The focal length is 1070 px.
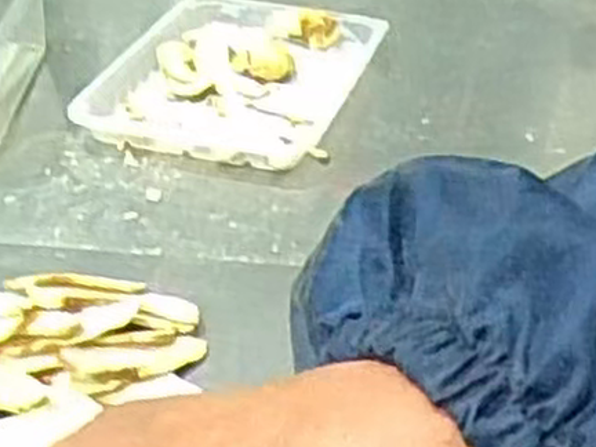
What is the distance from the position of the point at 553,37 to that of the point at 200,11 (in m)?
0.232

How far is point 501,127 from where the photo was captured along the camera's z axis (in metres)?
0.599

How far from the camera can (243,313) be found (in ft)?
1.463

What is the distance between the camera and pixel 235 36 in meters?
0.664

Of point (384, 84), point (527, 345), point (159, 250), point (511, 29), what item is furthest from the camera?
point (511, 29)

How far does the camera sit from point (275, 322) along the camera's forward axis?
439 mm

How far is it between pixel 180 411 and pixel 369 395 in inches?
1.85

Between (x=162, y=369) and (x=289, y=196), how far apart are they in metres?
0.144

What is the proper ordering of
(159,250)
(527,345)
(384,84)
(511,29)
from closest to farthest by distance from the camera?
(527,345) → (159,250) → (384,84) → (511,29)

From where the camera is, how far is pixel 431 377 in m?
0.214

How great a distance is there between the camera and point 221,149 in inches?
21.39

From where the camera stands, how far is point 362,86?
602mm

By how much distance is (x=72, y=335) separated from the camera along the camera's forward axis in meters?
0.404

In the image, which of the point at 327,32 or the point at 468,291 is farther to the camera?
the point at 327,32

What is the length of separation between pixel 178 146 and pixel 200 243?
0.256ft

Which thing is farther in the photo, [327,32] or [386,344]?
[327,32]

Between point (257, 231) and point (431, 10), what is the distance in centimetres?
29.3

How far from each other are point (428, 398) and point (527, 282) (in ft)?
0.101

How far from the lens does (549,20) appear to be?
72.3 centimetres

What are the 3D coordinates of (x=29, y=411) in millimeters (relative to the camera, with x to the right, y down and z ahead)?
(-94, 66, 376)

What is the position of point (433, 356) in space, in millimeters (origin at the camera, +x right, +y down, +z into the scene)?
(28, 27, 216)

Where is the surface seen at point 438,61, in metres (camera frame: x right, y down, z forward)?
(0.085, -0.098, 0.645)

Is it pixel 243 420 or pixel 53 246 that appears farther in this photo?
pixel 53 246
